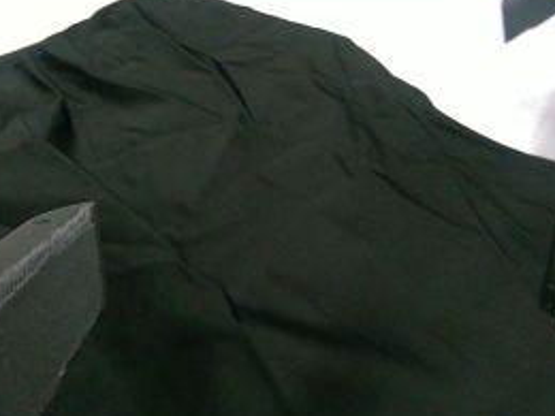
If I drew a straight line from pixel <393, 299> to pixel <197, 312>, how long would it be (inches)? 2.7 inches
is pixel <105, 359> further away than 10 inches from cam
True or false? false
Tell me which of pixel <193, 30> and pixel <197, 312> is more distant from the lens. pixel <193, 30>
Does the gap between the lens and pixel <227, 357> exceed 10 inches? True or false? false
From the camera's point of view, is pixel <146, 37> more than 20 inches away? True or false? false
